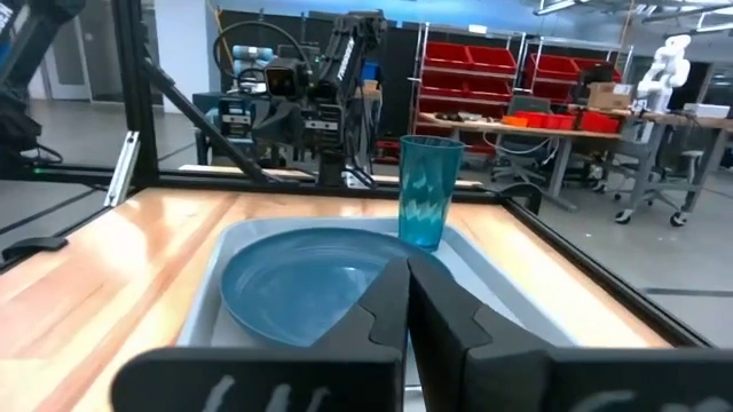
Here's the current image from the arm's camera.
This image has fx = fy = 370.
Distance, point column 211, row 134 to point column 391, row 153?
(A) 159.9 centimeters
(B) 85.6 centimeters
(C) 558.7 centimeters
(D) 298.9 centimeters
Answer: (D) 298.9 centimeters
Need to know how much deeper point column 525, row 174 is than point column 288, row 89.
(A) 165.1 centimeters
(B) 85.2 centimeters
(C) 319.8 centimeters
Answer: (C) 319.8 centimeters
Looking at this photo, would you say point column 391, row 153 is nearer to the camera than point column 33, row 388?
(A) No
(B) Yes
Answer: (A) No
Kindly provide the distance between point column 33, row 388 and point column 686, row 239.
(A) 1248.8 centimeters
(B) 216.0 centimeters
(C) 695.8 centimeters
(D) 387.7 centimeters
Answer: (D) 387.7 centimeters
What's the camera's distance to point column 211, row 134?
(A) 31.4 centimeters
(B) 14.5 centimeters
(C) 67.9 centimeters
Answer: (C) 67.9 centimeters
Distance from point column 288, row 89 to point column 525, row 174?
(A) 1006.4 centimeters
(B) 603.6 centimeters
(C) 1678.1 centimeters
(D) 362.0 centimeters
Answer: (D) 362.0 centimeters
